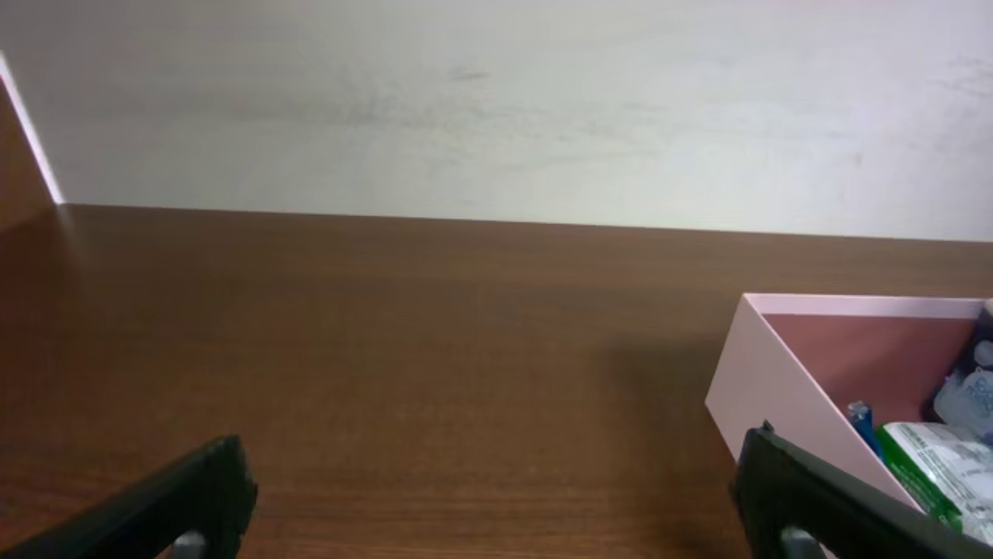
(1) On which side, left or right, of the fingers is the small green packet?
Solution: right
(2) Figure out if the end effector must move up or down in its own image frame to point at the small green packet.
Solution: down
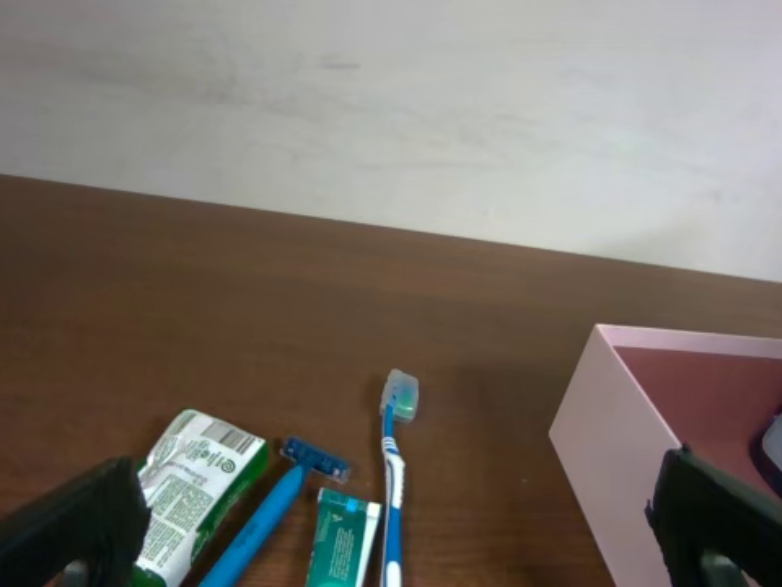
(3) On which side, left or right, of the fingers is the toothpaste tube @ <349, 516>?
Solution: left
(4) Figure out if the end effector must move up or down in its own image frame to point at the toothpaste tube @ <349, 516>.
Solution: down
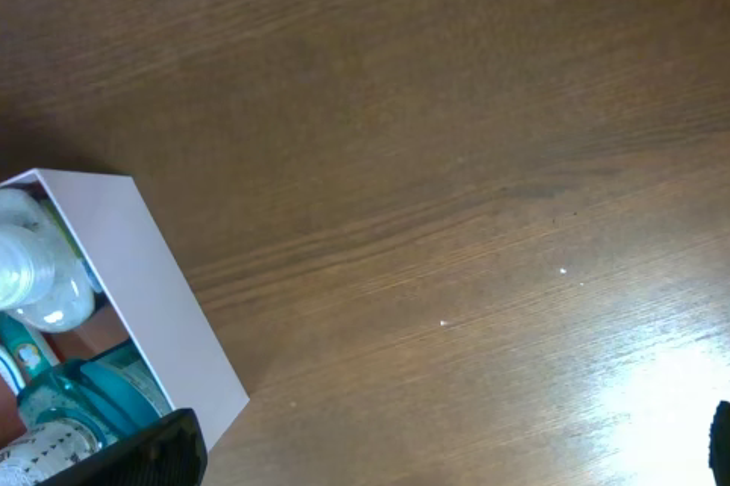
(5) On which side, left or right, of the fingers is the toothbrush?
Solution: left
